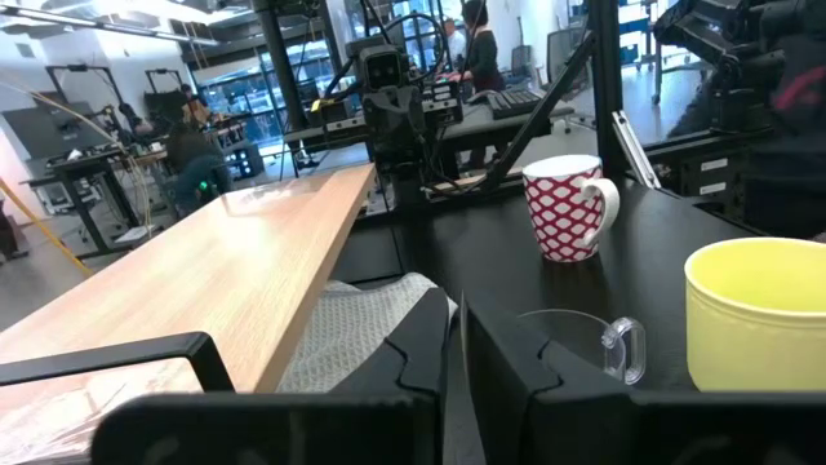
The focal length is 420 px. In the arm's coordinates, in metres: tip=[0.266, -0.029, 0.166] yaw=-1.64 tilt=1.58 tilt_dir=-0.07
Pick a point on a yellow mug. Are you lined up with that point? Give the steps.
Yellow mug: pixel (762, 310)
Where the gripper would land if lowered vertically: (473, 403)
Gap right in the picture ≈ 0.148 m
Gap up in the picture ≈ 0.084 m
Picture right, in the arm's axes = (cos(yaw), sin(yaw)) = (cos(-1.64), sin(-1.64)) = (-0.069, -0.998)
Picture up, in the arm's axes = (-sin(yaw), cos(yaw)) = (0.998, -0.069)
Move = gap right · picture right + gap up · picture up = 0.148 · (-0.069, -0.998) + 0.084 · (0.998, -0.069) = (0.074, -0.153) m
Goal = tip + move = (0.266, -0.029) + (0.074, -0.153) = (0.340, -0.182) m
Distance to move = √(0.074² + (-0.153)²) = 0.170 m
Lined up (within 0.02 m)? 0.170 ≥ 0.02, so no
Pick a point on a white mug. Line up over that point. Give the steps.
White mug: pixel (567, 206)
Where the gripper would land if lowered vertically: (473, 403)
Gap right in the picture ≈ 0.130 m
Gap up in the picture ≈ 0.325 m
Picture right, in the arm's axes = (cos(yaw), sin(yaw)) = (cos(-1.64), sin(-1.64)) = (-0.069, -0.998)
Picture up, in the arm's axes = (-sin(yaw), cos(yaw)) = (0.998, -0.069)
Move = gap right · picture right + gap up · picture up = 0.130 · (-0.069, -0.998) + 0.325 · (0.998, -0.069) = (0.315, -0.152) m
Goal = tip + move = (0.266, -0.029) + (0.315, -0.152) = (0.581, -0.181) m
Distance to move = √(0.315² + (-0.152)²) = 0.350 m
Lined up already (within 0.02 m)? 0.350 ≥ 0.02, so no
